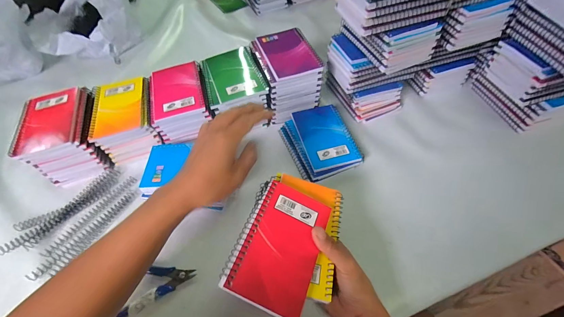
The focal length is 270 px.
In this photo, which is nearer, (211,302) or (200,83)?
(211,302)

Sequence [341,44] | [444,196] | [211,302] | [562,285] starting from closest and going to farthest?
1. [211,302]
2. [444,196]
3. [341,44]
4. [562,285]

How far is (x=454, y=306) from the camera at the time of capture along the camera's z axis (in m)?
0.802

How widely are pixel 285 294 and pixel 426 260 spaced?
8.50 inches

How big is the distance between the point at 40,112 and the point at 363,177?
0.529 meters

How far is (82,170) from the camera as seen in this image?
44.5cm

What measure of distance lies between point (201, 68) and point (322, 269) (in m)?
0.393

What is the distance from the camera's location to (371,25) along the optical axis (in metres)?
0.350

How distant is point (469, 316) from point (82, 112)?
43.42 inches

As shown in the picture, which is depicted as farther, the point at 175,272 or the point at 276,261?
the point at 175,272

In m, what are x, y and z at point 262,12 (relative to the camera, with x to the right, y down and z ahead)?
(-0.054, -0.400, 0.741)

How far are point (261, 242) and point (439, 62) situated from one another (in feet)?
1.439

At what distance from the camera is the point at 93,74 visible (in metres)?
0.652

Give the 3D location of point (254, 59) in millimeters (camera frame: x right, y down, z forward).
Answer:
(-49, -176, 481)

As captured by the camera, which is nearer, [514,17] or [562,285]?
[514,17]

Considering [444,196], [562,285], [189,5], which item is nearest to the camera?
[444,196]

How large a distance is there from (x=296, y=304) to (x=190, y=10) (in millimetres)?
790

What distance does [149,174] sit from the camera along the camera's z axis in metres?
0.418

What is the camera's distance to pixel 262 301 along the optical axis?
0.256 metres

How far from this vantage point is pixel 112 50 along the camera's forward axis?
0.650 metres

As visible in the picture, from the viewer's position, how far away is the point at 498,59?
44.6 centimetres

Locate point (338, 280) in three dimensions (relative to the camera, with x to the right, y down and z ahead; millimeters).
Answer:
(62, 133, 295)

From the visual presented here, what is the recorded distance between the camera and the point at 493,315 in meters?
0.830
